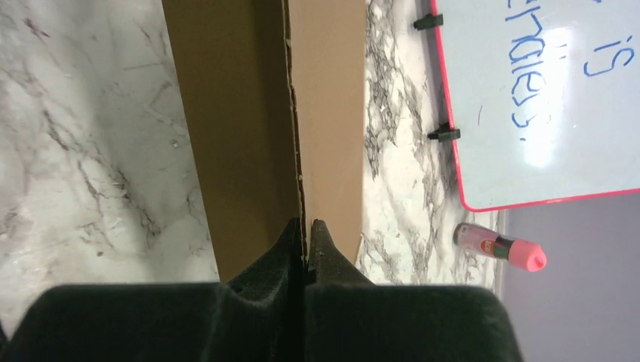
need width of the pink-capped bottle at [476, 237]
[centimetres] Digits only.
3.7

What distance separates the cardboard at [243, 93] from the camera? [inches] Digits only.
5.4

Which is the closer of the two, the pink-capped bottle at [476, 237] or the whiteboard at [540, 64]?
whiteboard

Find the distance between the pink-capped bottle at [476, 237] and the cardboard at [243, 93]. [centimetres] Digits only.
50.0

